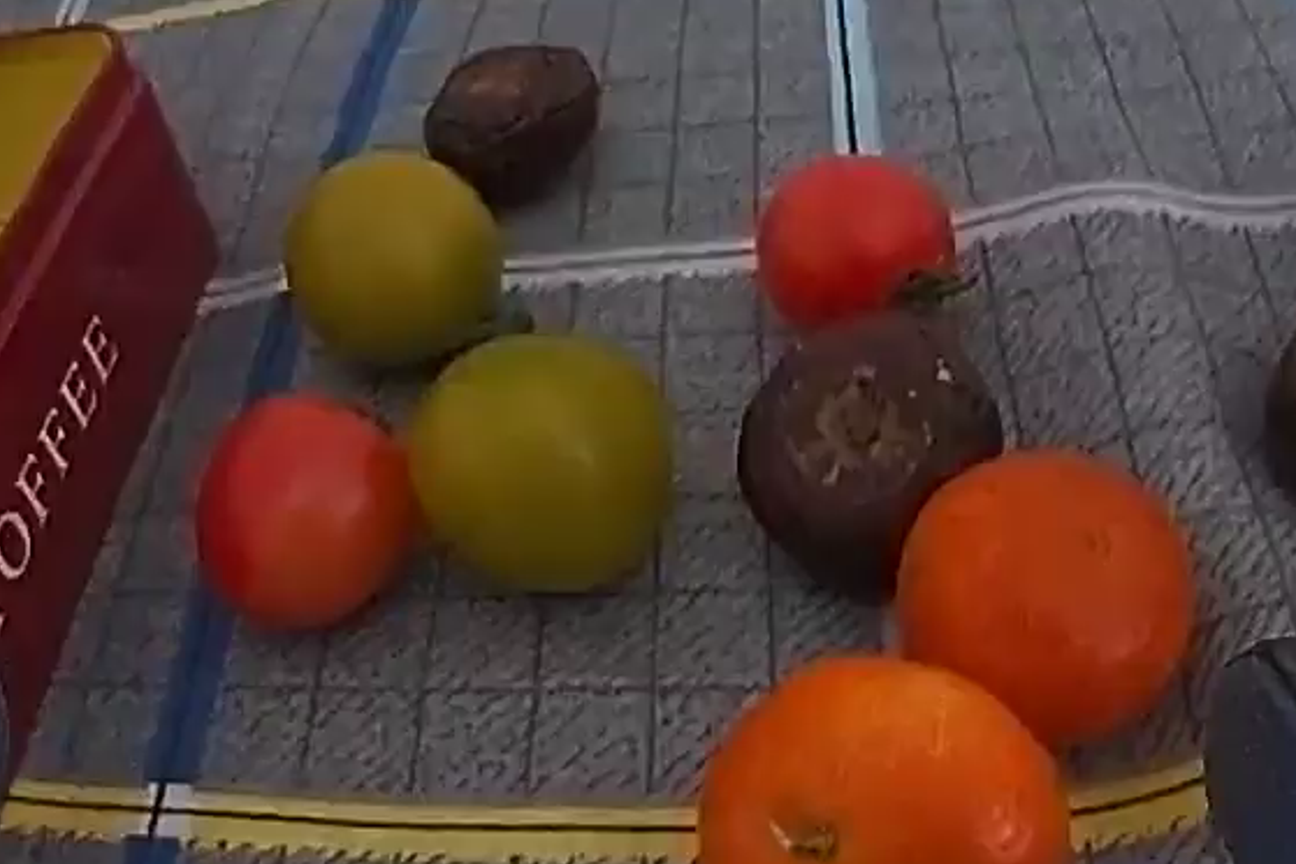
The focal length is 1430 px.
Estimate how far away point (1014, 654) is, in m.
0.156
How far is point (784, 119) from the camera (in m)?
0.278
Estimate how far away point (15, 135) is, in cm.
27.9
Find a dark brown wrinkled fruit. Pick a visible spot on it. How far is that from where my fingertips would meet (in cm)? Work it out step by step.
Where the fingertips would meet: at (596, 600), depth ≈ 13.1 cm
Dark brown wrinkled fruit: at (870, 418), depth ≈ 18.6 cm
Forward = object depth - fingertip depth = 18.6 - 13.1 = 5.5 cm
Right of the fingertips ≈ 3.6 cm
Down from the fingertips ≈ -1.0 cm
Distance = √(forward² + right² + down²) = √(5.5² + 3.6² + (-1.0)²) = 6.6 cm
